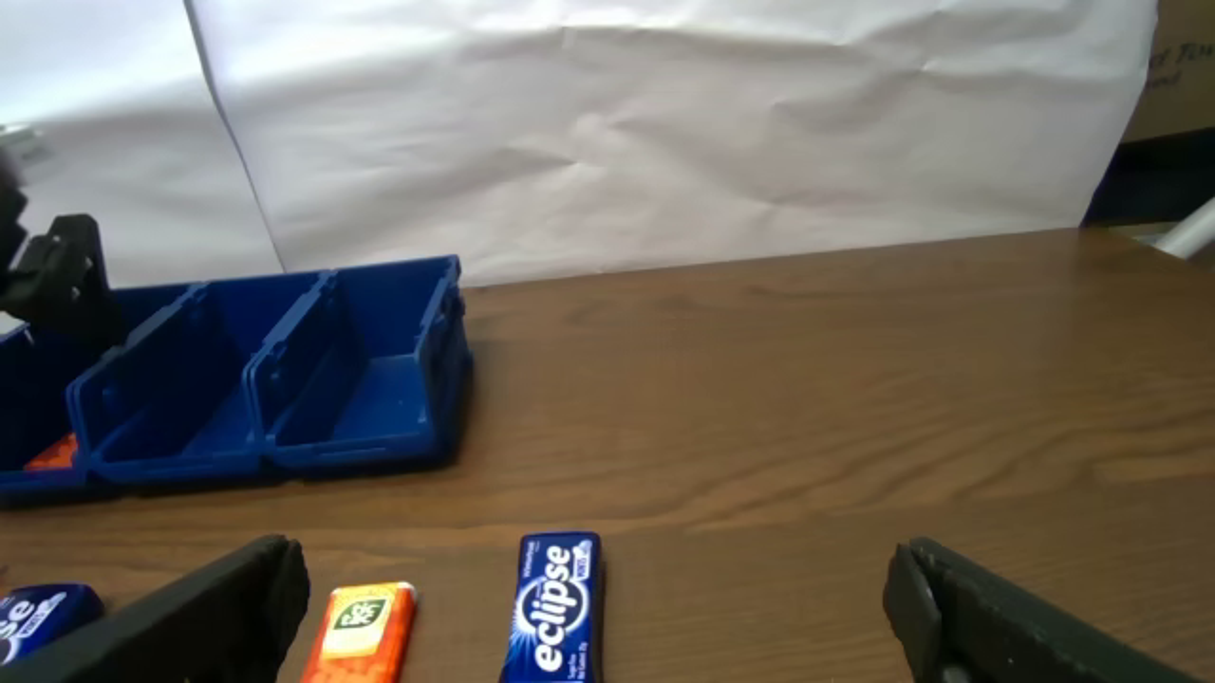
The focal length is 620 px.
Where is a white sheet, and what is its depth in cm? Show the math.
Position in the image: (542, 135)
Edge pixels: (240, 141), (1117, 141)
Span in the image = 1117 − 240 = 877 px
True span ≈ 80.9 cm
Depth = focal length × true span / span in the image = 620 × 80.9 / 877 = 57.2 cm
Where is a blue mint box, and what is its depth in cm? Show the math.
Position in the image: (555, 647)
Edge pixels: (513, 606), (600, 608)
Span in the image = √((600 − 513)² + (608 − 606)²) = 87 px
True span ≈ 3.7 cm
Depth = focal length × true span / span in the image = 620 × 3.7 / 87 = 26.4 cm
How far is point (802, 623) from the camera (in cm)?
27.4
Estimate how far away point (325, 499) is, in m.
0.370
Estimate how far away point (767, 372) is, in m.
0.452
